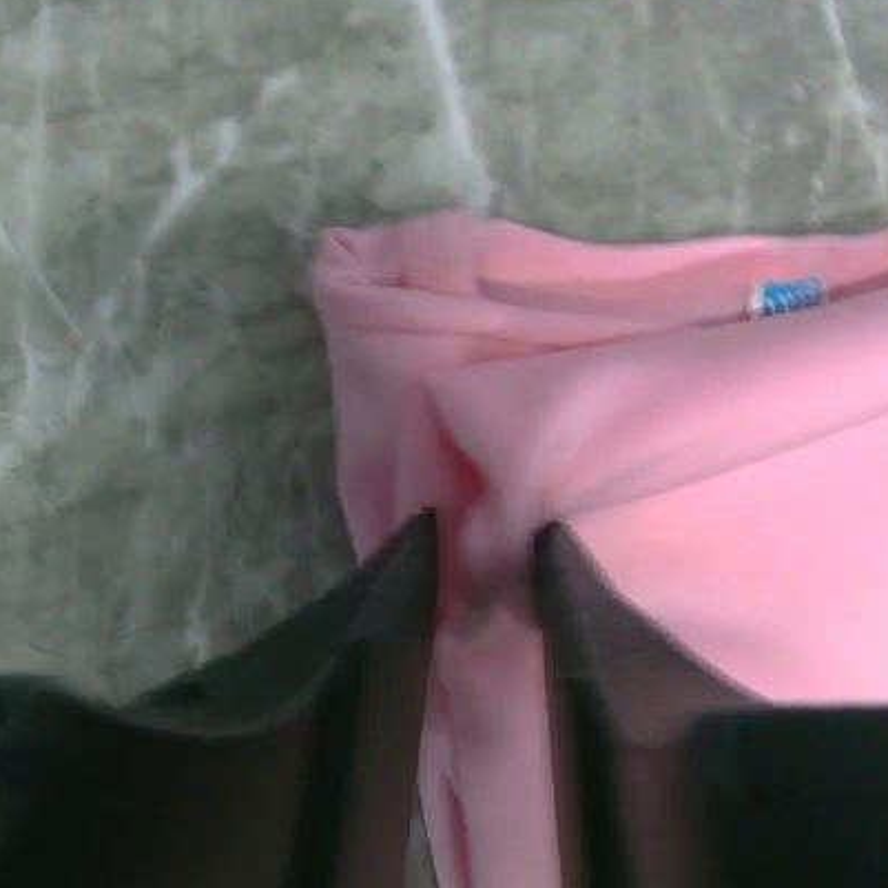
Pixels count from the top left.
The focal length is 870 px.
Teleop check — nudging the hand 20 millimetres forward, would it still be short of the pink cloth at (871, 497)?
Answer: Yes.
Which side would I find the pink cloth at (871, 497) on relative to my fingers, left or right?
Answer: Right.
